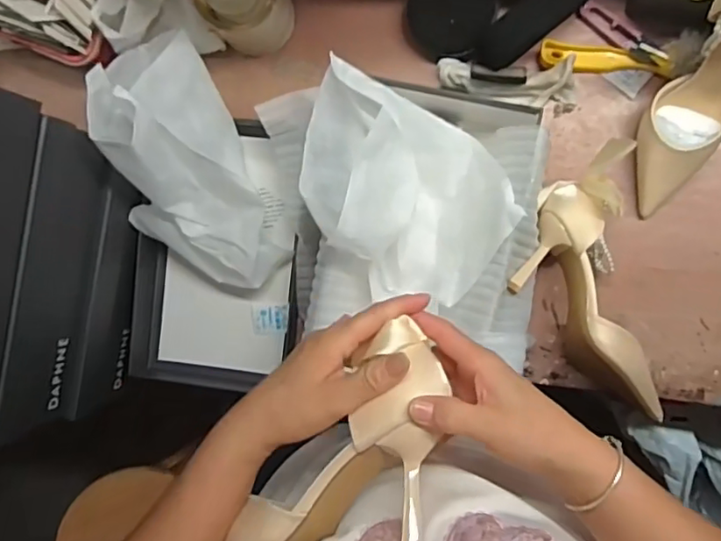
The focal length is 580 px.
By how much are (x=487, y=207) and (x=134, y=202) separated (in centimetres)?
38.1

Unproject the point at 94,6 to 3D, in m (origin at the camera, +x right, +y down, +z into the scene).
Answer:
(-0.276, -0.274, 0.629)

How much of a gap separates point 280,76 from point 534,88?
289 millimetres

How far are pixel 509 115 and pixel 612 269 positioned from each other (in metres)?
0.196

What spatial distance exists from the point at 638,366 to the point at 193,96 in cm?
52.7

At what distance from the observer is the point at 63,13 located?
633 millimetres

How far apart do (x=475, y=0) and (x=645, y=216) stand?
0.287m

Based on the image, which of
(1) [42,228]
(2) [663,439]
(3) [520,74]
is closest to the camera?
(1) [42,228]

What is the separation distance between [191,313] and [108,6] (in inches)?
13.72

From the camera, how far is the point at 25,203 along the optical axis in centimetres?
51.9

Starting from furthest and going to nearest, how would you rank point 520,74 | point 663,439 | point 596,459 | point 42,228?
point 663,439 → point 520,74 → point 42,228 → point 596,459

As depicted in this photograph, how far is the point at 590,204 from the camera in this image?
1.881ft

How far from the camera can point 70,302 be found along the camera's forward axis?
0.598 m

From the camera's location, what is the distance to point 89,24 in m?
0.634

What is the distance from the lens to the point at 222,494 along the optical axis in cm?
39.2

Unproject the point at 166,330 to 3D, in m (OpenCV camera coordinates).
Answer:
(-0.232, 0.072, 0.715)

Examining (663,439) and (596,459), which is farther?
(663,439)

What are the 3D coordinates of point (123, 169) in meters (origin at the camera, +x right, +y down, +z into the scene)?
(-0.231, -0.098, 0.587)

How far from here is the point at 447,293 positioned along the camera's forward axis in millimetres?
581

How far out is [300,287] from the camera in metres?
0.649

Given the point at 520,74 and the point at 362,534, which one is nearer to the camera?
the point at 362,534

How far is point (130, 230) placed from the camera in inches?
25.92
